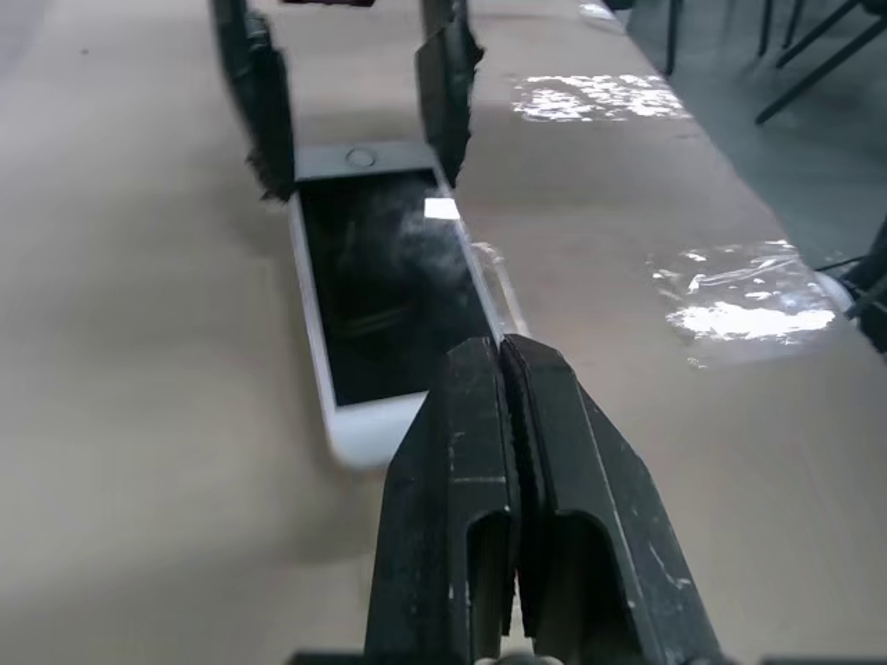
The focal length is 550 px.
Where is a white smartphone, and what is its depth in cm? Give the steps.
Location: (377, 262)
Edge pixels: (305, 314), (482, 281)
Size in the image = √((482 - 305)² + (314 - 281)²) = 180 px
Actual size ≈ 5.6 cm
Depth = focal length · actual size / size in the image = 550 · 5.6 / 180 = 17.1 cm
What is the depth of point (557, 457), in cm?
6.5
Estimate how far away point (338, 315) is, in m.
0.161
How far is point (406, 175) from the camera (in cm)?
19.7
